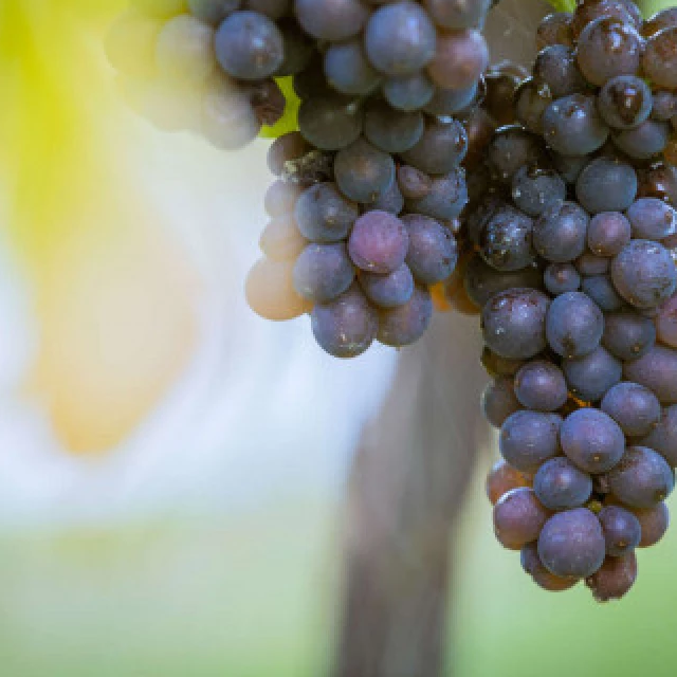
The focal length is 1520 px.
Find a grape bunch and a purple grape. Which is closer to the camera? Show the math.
Grape bunch: pixel (596, 284), depth ≈ 39.0 cm
Purple grape: pixel (330, 7), depth ≈ 33.4 cm
Compare the depths: 33.4 < 39.0
Answer: purple grape
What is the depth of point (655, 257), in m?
0.379
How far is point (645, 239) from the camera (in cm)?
38.6
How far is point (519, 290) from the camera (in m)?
0.396
